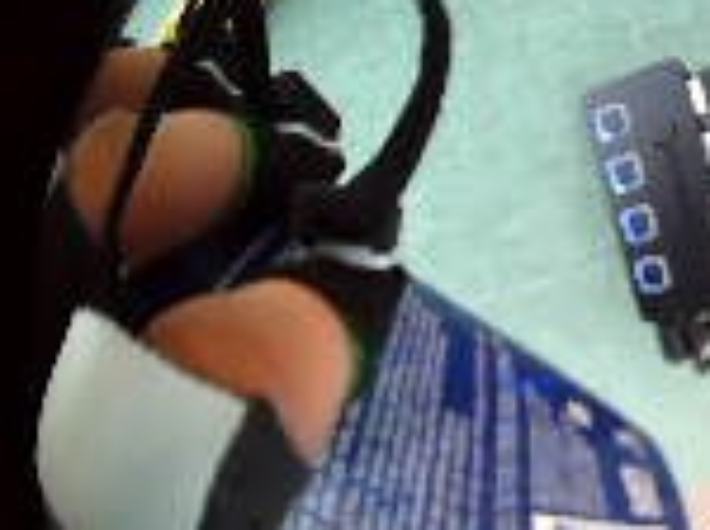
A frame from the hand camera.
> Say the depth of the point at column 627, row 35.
94 mm
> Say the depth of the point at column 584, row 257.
128 mm
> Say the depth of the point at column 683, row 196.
76 mm
